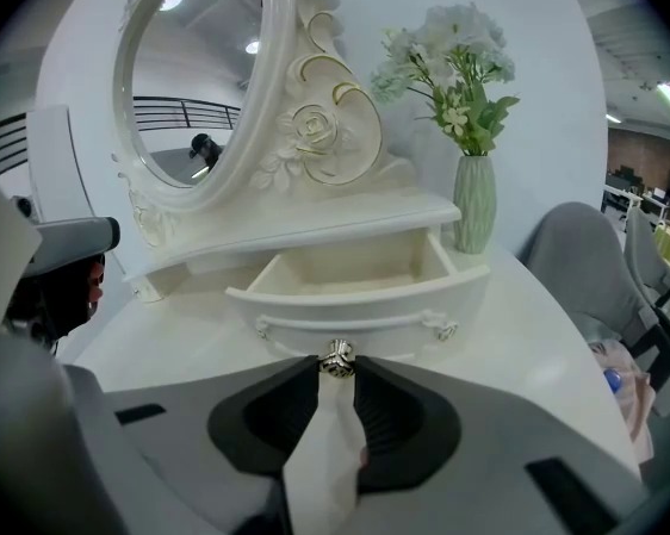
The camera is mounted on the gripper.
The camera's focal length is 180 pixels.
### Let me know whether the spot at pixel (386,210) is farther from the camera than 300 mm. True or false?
false

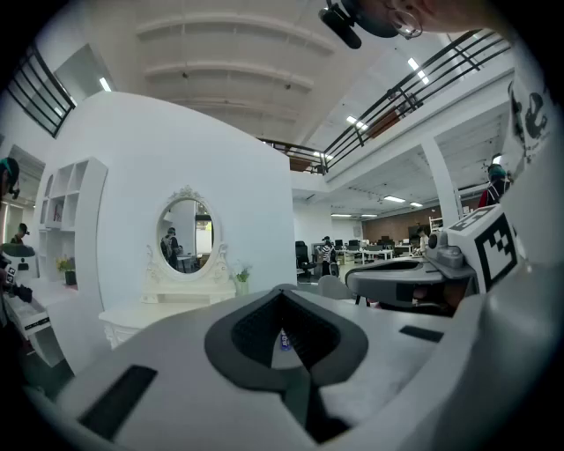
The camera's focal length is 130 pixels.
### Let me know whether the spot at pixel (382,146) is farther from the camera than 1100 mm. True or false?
true

